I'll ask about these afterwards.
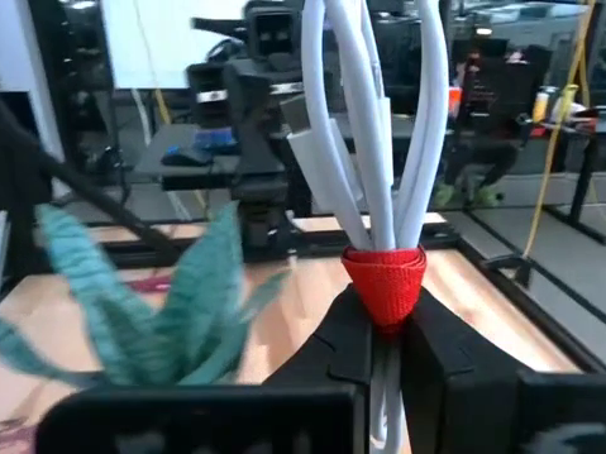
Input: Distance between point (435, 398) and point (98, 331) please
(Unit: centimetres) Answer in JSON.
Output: {"result_cm": 24}
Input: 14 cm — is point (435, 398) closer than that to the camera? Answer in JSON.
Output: {"result": true}
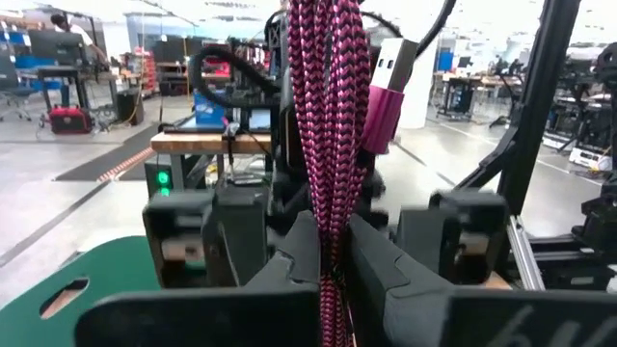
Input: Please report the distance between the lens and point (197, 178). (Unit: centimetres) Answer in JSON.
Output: {"result_cm": 191}
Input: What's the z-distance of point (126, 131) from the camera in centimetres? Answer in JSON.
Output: {"result_cm": 493}
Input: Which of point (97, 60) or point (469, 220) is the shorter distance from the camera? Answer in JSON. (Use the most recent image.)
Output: {"result": "point (469, 220)"}
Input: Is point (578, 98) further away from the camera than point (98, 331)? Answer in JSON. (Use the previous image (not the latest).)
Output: {"result": true}
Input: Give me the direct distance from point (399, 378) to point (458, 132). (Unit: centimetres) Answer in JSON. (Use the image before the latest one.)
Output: {"result_cm": 236}
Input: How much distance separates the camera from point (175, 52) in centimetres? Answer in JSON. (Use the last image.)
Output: {"result_cm": 485}
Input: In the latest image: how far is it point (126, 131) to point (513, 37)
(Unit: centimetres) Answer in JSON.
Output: {"result_cm": 617}
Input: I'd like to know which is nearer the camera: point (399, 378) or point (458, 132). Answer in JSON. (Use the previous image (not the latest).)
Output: {"result": "point (399, 378)"}
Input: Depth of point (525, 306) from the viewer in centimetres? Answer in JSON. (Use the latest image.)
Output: {"result_cm": 4}
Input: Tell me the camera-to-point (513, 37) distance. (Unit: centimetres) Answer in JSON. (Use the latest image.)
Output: {"result_cm": 468}
